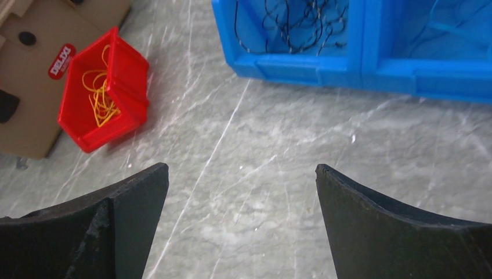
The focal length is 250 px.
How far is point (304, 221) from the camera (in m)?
0.25
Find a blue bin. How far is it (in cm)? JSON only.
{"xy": [320, 62], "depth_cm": 24.0}
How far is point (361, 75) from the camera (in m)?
0.22
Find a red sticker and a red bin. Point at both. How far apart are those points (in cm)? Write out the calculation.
Red sticker: pixel (58, 67), depth ≈ 50.0 cm
Red bin: pixel (127, 67), depth ≈ 41.0 cm
Difference in the image plane ≈ 18.5 cm
Depth difference = 50.0 − 41.0 = 9.0 cm
Total distance = √(difference in the image plane² + depth difference²) = √(18.5² + 9.0²) = 20.6 cm
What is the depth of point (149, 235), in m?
0.12
